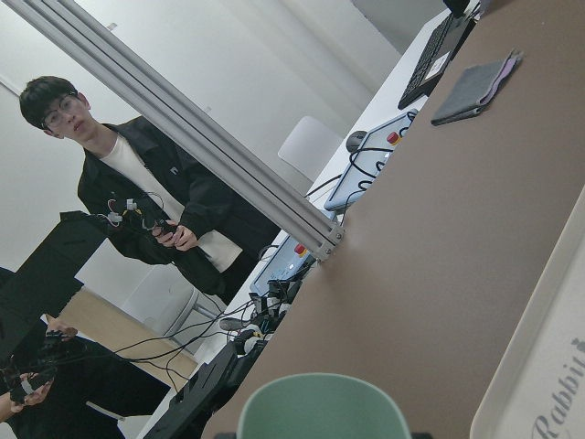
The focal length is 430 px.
Can you see whether pixel (371, 204) or pixel (196, 32) is farther from the camera?
=> The more distant is pixel (196, 32).
More than 0.7 metres between the camera and pixel (542, 301)?
=> no
Tell me the distance between the camera and pixel (216, 228). Round it.
=> Somewhere near 1.5 metres.
What is the distance between the camera and pixel (88, 411)? Round it.
=> About 1.6 metres.
Work out whether pixel (52, 154) or pixel (247, 283) is the more distant one.
=> Pixel (52, 154) is farther.
Can you estimate how far pixel (216, 228) is from pixel (88, 411)? Round it.
=> I get 0.9 metres.
